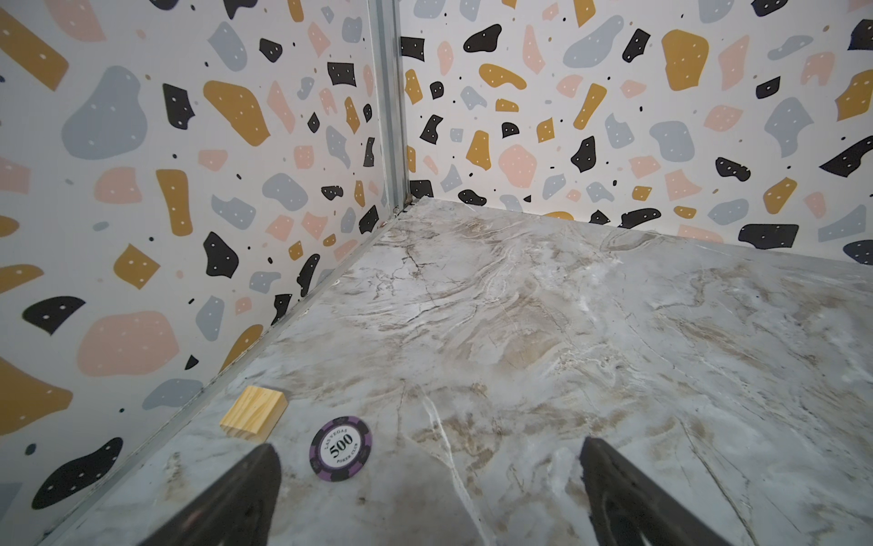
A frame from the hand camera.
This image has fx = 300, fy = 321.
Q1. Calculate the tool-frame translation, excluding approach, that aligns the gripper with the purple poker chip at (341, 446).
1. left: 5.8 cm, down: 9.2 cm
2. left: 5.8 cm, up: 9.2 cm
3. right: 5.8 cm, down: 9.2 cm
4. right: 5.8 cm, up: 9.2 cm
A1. 1. left: 5.8 cm, down: 9.2 cm

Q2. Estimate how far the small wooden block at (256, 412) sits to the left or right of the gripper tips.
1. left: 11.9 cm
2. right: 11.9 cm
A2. 1. left: 11.9 cm

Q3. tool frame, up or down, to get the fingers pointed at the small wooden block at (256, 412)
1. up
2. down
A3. 2. down

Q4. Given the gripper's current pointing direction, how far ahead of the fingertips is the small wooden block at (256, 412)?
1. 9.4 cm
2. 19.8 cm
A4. 1. 9.4 cm

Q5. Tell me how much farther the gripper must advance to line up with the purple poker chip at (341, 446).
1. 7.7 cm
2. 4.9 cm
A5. 1. 7.7 cm

